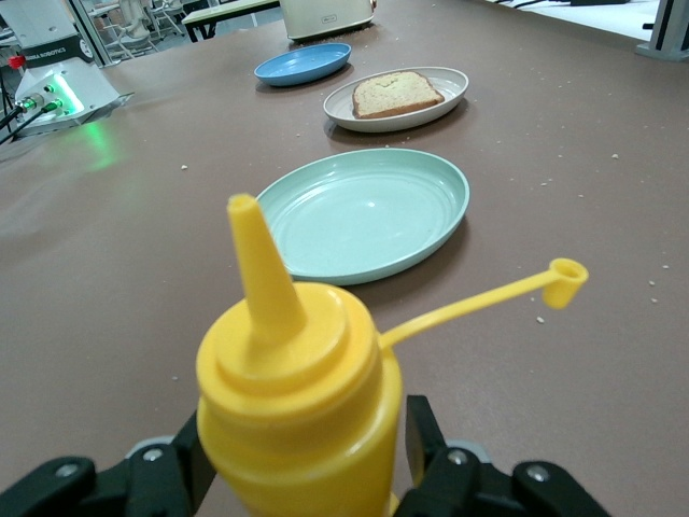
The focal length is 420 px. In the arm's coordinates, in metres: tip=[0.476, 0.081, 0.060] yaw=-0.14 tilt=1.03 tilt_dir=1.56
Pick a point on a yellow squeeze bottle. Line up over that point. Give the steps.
Yellow squeeze bottle: at (299, 379)
Going straight down, the gripper lands at: (353, 484)
Offset right in the picture ~ 0.017 m, ignoring height (the point only appears left of the landing spot because of the viewpoint)
Offset up in the picture ~ -0.042 m, ignoring height (the point only appears above the landing spot because of the viewpoint)
Picture right, in the arm's axes = (cos(yaw), sin(yaw)) = (cos(-0.14), sin(-0.14)) = (0.990, -0.140)
Picture up, in the arm's axes = (-sin(yaw), cos(yaw)) = (0.140, 0.990)
Move = offset right * picture right + offset up * picture up = 0.017 * (0.990, -0.140) + (-0.042) * (0.140, 0.990) = (0.011, -0.044) m
Goal = tip + move = (0.476, 0.081) + (0.011, -0.044) = (0.487, 0.037) m
Length of the move = sqrt(0.011**2 + (-0.044)**2) = 0.045 m
Lined up before the move (within 0.02 m)? 0.045 >= 0.02, so no
